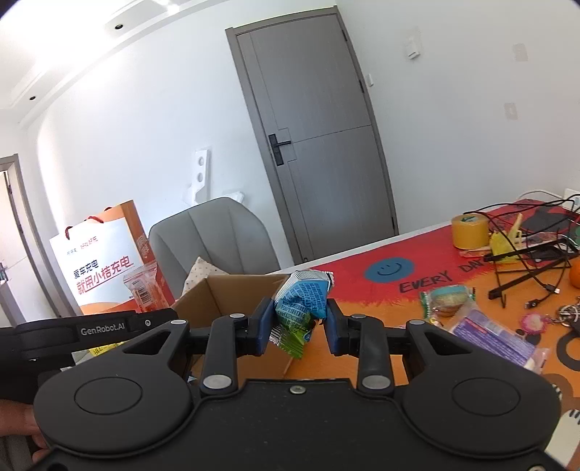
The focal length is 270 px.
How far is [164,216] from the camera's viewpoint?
192.9 centimetres

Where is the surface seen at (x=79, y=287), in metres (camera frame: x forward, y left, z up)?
(0.417, 0.451, -0.101)

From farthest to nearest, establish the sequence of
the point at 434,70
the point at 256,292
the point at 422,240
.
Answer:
the point at 434,70 > the point at 422,240 > the point at 256,292

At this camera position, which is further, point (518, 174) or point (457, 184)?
point (457, 184)

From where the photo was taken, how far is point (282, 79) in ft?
5.535

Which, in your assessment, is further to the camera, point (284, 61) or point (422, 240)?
point (284, 61)

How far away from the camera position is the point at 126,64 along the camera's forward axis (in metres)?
1.527

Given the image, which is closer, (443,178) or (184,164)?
(443,178)

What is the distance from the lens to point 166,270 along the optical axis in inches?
34.24

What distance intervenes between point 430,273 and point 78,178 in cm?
263.1

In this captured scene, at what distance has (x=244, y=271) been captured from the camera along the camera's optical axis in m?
1.037

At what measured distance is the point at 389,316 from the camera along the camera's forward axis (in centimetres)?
35.7

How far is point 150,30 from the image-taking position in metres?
1.447

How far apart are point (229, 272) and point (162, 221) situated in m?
0.328

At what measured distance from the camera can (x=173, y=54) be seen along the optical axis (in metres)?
1.553

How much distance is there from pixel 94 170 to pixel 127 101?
2.109 ft

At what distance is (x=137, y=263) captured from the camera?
0.458 metres

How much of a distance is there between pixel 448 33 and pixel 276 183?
148.8 centimetres

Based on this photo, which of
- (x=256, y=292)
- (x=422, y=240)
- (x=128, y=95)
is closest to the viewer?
(x=256, y=292)

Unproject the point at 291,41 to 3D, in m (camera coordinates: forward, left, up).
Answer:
(1.591, 0.048, 1.442)

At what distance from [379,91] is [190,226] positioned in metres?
1.422

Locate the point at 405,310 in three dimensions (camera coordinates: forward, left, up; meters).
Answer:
(0.357, -0.153, -0.103)

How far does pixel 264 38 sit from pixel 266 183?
1.125 m
